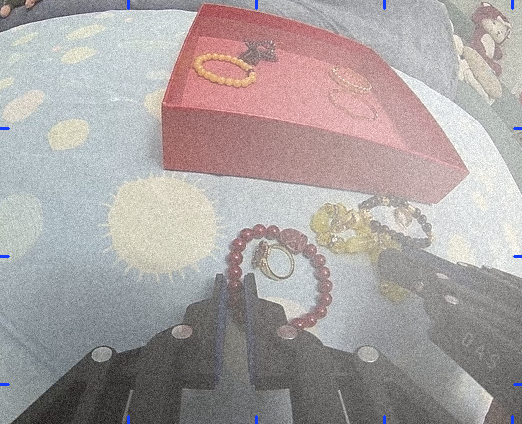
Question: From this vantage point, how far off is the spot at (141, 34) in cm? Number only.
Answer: 25.7

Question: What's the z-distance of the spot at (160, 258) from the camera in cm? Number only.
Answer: 12.3

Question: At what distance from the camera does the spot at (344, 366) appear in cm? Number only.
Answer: 6.9

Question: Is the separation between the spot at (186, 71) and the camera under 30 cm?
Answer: Yes.

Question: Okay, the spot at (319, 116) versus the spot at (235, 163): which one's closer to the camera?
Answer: spot at (235, 163)

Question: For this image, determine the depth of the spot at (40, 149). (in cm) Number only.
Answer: 13.2

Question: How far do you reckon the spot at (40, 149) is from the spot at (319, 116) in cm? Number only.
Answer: 23.3

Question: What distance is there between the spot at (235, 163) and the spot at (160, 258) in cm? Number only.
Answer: 6.9

